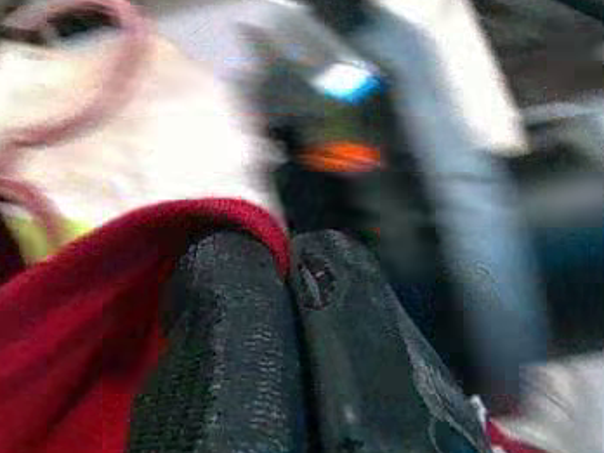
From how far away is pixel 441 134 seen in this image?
0.144m

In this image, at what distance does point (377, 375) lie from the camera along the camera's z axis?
2.60 inches

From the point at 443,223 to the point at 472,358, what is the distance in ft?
0.085

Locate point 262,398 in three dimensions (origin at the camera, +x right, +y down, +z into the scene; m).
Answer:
(-0.003, 0.015, 0.062)

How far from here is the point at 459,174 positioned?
14.0 cm

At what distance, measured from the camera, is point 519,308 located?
139mm

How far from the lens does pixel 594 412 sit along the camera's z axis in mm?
301

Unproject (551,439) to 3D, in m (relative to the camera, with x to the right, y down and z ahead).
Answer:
(0.090, 0.078, 0.274)

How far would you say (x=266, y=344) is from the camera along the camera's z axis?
6.7cm

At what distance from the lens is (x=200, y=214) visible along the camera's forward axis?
0.307 ft

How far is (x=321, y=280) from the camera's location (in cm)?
8.0

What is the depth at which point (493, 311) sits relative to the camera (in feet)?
0.448

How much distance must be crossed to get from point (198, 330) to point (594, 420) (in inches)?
10.66

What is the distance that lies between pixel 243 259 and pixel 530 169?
3.47 inches

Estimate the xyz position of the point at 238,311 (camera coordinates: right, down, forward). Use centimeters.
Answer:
(-0.6, 0.8, 7.0)
